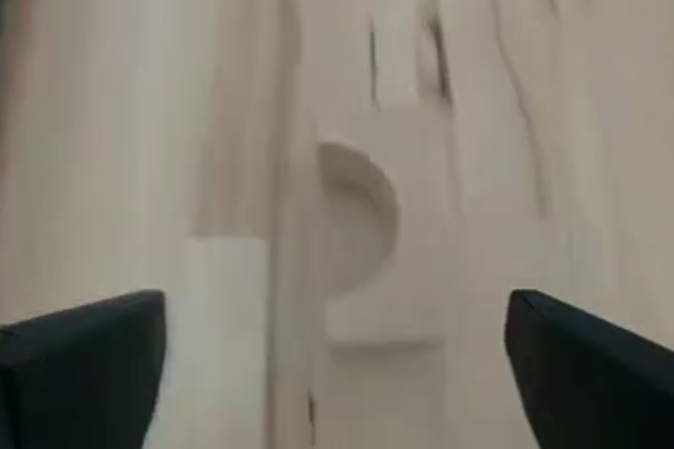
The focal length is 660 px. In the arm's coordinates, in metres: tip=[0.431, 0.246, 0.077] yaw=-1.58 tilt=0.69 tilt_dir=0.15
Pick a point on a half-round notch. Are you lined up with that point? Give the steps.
Half-round notch: at (359, 249)
Where the gripper would land if lowered vertically: (352, 365)
Gap right in the picture ≈ 0.003 m
Gap up in the picture ≈ 0.032 m
Picture right, in the arm's axes = (cos(yaw), sin(yaw)) = (cos(-1.58), sin(-1.58)) = (-0.009, -1.000)
Picture up, in the arm's axes = (-sin(yaw), cos(yaw)) = (1.000, -0.009)
Move = gap right × picture right + gap up × picture up = 0.003 × (-0.009, -1.000) + 0.032 × (1.000, -0.009) = (0.032, -0.003) m
Goal = tip + move = (0.431, 0.246) + (0.032, -0.003) = (0.463, 0.243) m
Length of the move = √(0.032² + (-0.003)²) = 0.032 m
Lined up (within 0.02 m)? 0.032 ≥ 0.02, so no
